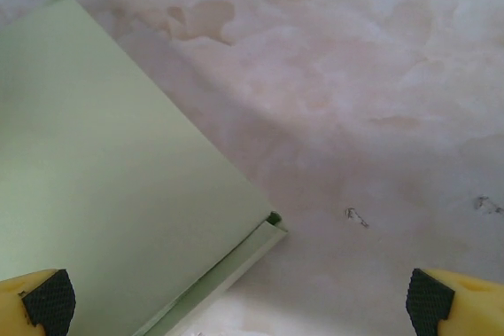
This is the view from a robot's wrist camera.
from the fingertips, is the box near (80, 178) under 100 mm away yes
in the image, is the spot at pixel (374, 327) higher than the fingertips no
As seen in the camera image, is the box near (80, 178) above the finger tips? yes
